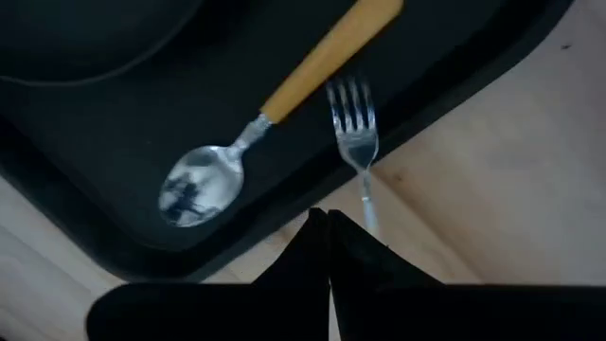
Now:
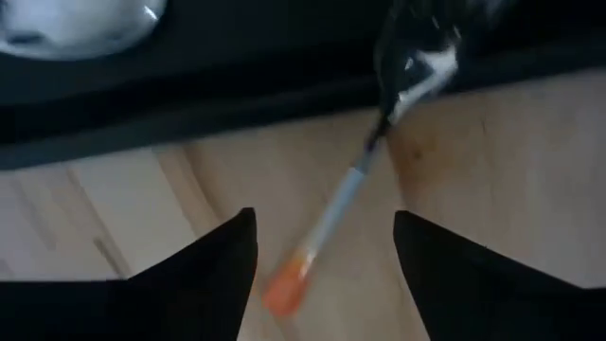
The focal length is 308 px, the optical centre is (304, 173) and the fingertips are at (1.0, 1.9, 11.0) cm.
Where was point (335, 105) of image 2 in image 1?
[344, 182]
